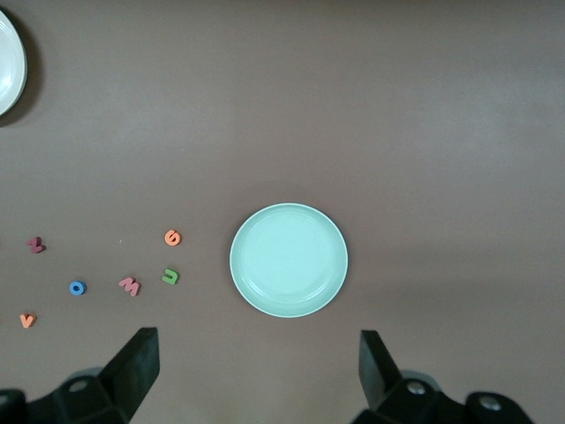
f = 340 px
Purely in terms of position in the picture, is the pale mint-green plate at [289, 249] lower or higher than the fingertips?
Higher.
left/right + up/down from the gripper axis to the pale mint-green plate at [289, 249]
0.9 inches right; 2.1 inches down.
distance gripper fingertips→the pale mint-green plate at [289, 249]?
~16.9 inches.
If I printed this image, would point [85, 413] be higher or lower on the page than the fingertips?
Lower.
